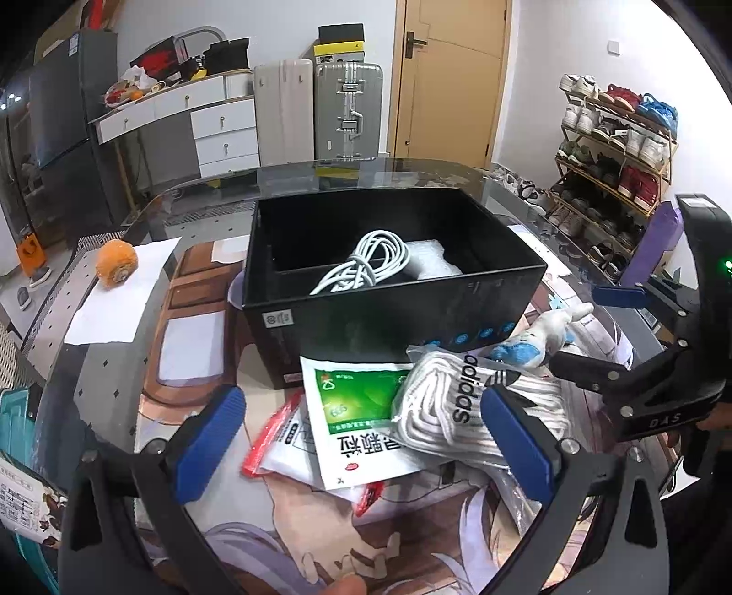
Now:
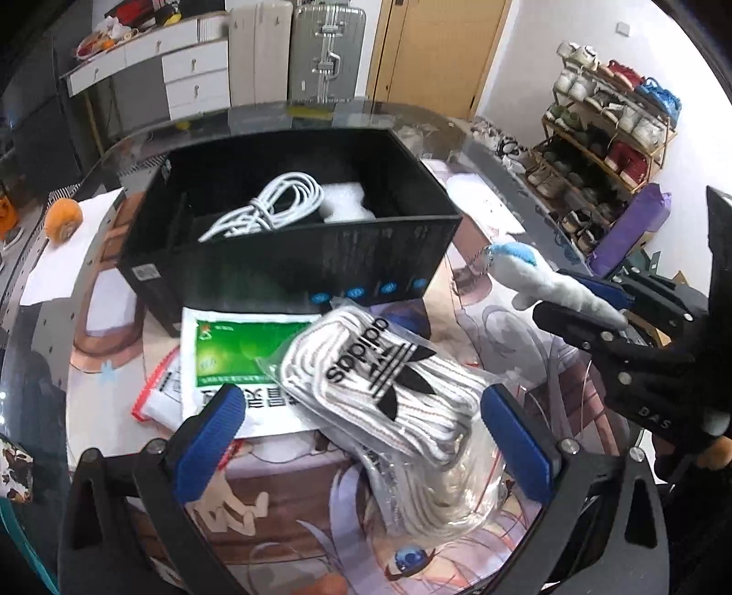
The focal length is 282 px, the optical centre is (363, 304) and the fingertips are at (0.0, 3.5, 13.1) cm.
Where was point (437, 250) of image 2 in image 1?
[525, 297]
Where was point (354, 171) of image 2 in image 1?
[430, 230]
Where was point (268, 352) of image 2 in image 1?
[391, 398]
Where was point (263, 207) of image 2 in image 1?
[365, 262]
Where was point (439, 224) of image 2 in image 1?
[530, 274]
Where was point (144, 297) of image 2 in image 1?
[263, 345]
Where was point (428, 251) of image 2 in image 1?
[517, 299]
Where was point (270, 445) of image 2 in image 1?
[398, 486]
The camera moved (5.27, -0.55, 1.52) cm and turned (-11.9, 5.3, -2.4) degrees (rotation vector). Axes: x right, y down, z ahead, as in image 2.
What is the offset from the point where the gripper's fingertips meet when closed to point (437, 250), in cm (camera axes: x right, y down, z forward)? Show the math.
Match in image 1: (525, 297)
Lens distortion: too large to triangulate
Depth ≈ 15.6 cm
Right of the camera ≈ 4.2 cm
Down from the camera ≈ -3.1 cm
From the fingertips = (right, down, depth) - fingertips = (4.2, -3.1, 15.6) - (0.0, 3.5, 13.1) = (4.2, -6.6, 2.5) cm
Would the fingertips close on that exact spot? no
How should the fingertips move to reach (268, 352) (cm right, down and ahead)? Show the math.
Match in image 1: (391, 398)
Lens distortion: too large to triangulate
Depth ≈ 14.0 cm
Right of the camera ≈ -5.0 cm
Down from the camera ≈ 2.5 cm
From the fingertips = (right, down, depth) - fingertips = (-5.0, 2.5, 14.0) - (0.0, 3.5, 13.1) = (-5.0, -1.0, 0.9) cm
Would the fingertips close on that exact spot? maybe
